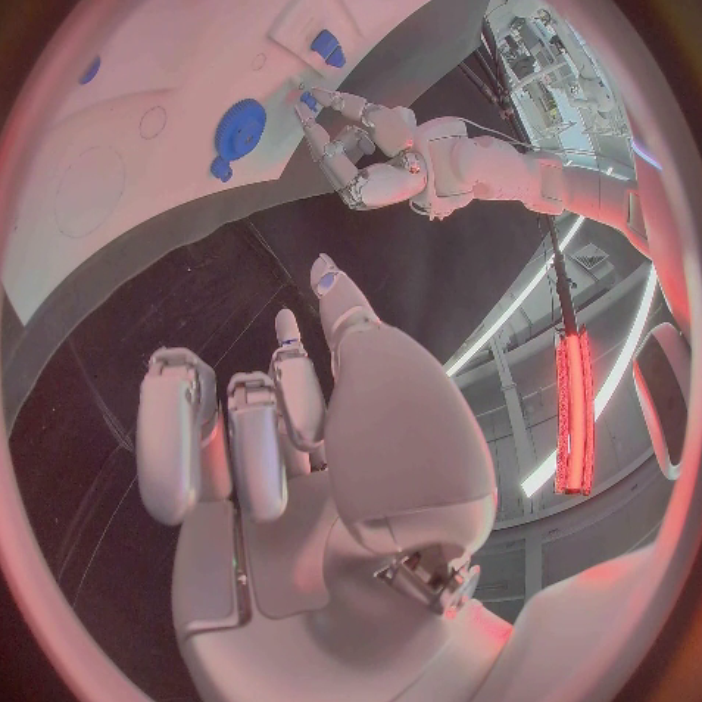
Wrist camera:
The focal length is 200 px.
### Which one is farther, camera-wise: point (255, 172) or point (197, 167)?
point (255, 172)

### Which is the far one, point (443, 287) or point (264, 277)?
point (443, 287)

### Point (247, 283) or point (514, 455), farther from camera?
point (514, 455)

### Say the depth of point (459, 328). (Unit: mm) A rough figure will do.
1122

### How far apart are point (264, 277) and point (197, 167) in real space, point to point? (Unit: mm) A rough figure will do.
755

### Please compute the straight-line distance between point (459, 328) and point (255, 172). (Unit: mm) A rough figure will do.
1211

